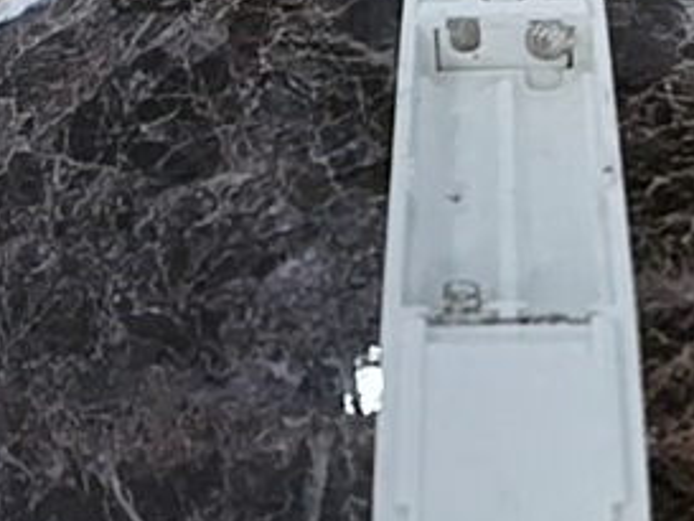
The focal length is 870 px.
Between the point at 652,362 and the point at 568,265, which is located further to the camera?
the point at 652,362

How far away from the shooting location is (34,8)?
0.619 feet

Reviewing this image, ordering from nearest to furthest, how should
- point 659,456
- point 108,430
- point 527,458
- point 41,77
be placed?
point 527,458, point 659,456, point 108,430, point 41,77

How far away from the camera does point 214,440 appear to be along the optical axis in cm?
15.1

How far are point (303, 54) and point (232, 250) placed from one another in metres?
0.038

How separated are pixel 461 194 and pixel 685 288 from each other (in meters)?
0.044

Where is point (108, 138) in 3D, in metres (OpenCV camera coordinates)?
(-0.049, -0.025, 0.172)

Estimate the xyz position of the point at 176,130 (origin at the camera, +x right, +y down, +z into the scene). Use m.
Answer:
(-0.033, -0.025, 0.166)

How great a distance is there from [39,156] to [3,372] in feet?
0.148

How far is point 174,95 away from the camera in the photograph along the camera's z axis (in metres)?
0.168

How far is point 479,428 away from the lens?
8.9 centimetres

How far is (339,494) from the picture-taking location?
0.141 m

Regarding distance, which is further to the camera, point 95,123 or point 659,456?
point 95,123

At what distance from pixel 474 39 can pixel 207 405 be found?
0.257 feet

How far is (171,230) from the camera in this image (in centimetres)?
16.2

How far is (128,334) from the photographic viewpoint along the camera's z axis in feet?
0.531

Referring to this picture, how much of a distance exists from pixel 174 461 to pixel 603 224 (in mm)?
91

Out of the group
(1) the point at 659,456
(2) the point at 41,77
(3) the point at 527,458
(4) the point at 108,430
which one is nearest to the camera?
(3) the point at 527,458

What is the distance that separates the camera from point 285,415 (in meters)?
0.147

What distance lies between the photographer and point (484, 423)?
89mm

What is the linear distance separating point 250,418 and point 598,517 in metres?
0.079

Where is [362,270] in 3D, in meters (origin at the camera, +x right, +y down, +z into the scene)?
(0.003, 0.002, 0.147)

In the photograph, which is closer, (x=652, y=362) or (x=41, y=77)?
(x=652, y=362)
